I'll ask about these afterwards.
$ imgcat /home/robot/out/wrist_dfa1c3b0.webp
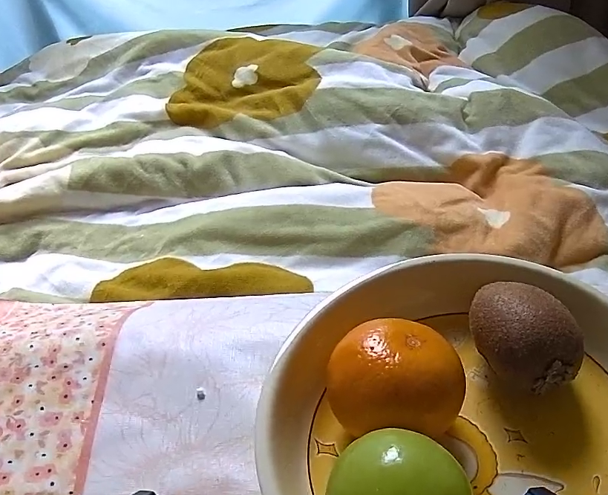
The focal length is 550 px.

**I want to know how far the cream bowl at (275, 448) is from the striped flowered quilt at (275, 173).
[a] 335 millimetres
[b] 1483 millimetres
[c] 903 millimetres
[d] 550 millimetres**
d

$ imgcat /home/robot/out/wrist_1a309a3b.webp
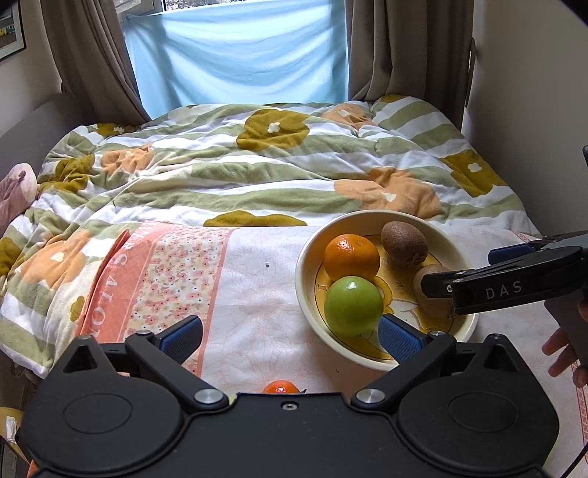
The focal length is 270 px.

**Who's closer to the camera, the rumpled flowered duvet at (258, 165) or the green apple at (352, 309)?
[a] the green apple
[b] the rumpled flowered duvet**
a

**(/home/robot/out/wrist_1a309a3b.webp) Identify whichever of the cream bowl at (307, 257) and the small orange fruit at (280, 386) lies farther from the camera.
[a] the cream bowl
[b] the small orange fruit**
a

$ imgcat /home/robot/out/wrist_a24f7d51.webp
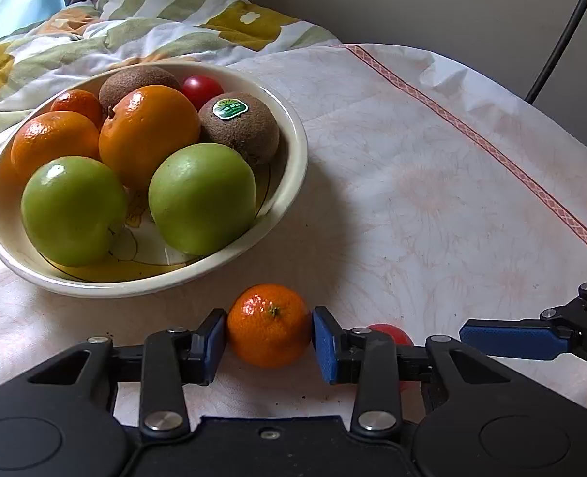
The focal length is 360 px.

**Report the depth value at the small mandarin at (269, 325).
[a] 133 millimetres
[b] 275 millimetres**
a

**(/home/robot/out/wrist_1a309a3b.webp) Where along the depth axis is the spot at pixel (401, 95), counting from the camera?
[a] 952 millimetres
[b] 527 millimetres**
a

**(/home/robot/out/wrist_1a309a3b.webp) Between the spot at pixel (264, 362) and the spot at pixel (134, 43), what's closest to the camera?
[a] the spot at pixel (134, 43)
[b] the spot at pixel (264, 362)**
b

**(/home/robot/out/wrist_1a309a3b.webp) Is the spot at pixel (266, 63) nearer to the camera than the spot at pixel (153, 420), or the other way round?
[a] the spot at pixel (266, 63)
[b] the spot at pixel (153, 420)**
b

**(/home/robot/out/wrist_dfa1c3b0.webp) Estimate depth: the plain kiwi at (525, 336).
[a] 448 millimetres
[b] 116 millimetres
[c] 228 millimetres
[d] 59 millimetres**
c

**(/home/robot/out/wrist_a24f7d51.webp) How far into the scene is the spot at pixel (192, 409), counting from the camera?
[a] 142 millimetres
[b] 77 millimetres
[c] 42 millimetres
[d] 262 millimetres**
a

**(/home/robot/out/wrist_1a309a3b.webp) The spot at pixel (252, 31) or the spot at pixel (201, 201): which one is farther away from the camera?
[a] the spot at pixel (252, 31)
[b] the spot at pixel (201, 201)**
a

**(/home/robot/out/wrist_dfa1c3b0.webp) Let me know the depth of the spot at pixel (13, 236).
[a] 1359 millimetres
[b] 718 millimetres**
b

